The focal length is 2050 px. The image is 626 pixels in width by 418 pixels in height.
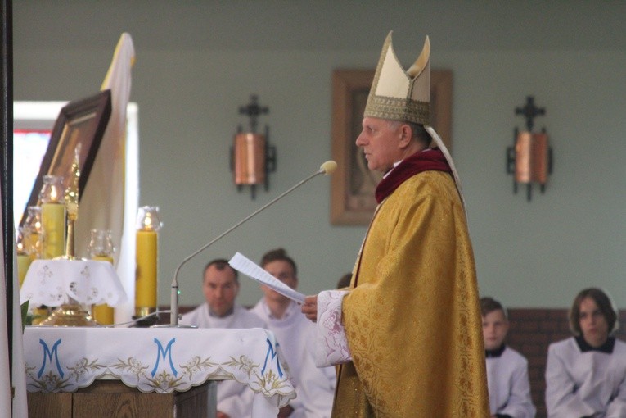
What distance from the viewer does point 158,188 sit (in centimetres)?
1598

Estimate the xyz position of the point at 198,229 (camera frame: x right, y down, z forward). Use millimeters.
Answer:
(-892, 156, 15930)

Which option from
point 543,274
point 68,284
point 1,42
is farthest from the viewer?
point 543,274

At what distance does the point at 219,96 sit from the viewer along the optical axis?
16.0 m

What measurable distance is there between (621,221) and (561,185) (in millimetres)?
545

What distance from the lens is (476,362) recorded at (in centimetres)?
656

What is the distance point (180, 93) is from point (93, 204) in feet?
20.2

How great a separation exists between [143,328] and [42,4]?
10.5m

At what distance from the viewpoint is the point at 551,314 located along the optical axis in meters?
15.9

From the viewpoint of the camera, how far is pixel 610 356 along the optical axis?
526 inches

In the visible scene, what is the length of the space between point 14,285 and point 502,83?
36.8 ft

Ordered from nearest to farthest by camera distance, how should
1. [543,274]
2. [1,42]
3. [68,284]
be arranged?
[1,42], [68,284], [543,274]

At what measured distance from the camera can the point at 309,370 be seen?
42.4 ft

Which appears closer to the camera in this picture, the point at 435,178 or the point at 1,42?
the point at 1,42

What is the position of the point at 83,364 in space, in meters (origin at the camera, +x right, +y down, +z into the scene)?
(-0.65, 0.44, 5.75)

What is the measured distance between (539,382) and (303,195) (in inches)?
92.0

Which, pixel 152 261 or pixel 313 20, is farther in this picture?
pixel 313 20

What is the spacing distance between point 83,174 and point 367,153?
249 cm

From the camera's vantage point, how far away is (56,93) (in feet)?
52.6

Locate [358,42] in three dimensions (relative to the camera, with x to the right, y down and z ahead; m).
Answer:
(0.35, -1.30, 15.95)

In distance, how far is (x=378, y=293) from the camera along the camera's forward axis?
648 cm

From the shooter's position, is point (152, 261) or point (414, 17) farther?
point (414, 17)

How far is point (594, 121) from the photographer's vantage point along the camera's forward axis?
52.3ft
